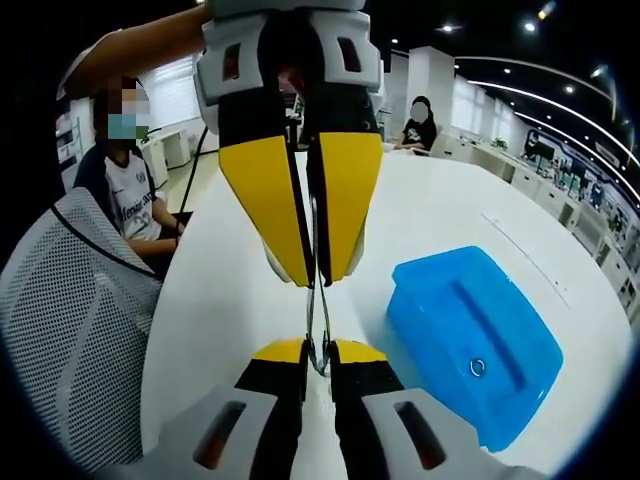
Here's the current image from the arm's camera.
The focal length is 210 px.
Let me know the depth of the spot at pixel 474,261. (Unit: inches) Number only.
7.2
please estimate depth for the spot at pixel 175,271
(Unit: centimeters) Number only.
21.1
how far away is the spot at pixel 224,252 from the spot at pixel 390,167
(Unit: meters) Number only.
0.497
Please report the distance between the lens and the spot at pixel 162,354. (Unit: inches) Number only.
5.1
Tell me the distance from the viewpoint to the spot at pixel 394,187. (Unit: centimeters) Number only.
43.0
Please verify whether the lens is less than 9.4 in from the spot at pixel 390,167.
No
